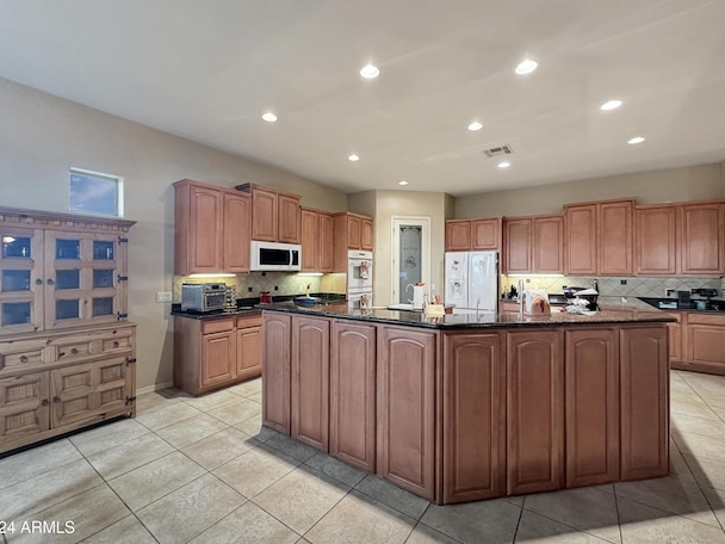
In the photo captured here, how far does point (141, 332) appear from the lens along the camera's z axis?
12.0ft

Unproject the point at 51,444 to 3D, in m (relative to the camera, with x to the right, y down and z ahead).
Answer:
(-2.52, 1.39, 2.64)

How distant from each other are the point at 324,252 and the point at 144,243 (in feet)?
8.91

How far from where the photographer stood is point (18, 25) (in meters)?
2.10

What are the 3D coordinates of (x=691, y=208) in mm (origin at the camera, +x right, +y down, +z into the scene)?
(4676, -915, 4659)

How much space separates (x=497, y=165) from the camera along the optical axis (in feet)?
15.9

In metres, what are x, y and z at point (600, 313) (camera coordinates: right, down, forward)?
(1.77, 0.30, 2.45)

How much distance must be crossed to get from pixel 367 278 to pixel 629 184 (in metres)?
4.59

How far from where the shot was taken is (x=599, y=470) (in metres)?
2.16

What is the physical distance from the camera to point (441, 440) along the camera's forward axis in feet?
6.47

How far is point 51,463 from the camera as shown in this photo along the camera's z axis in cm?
238

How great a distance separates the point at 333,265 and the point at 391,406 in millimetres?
3891

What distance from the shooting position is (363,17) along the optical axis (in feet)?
6.59

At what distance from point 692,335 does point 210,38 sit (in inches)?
257

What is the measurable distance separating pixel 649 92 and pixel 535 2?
176 cm

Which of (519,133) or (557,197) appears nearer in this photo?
(519,133)

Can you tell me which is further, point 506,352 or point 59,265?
point 59,265

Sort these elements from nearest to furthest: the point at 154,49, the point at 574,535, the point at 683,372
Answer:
the point at 574,535 → the point at 154,49 → the point at 683,372

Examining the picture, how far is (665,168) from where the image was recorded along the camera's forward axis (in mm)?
5016

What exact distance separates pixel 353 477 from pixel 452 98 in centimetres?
320

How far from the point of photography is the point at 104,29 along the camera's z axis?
83.5 inches

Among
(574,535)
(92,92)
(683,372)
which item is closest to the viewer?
(574,535)

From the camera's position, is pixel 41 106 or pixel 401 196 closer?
pixel 41 106
